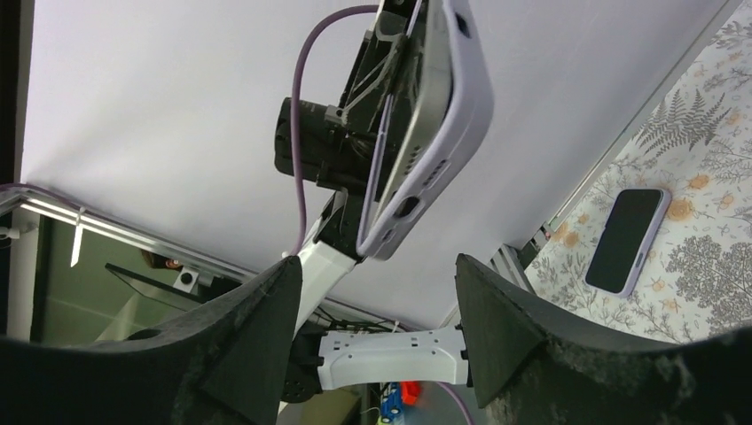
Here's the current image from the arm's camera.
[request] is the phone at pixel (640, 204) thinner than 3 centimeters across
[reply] No
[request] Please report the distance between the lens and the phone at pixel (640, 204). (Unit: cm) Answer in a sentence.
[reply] The distance from the camera to the phone at pixel (640, 204) is 50.5 centimeters.
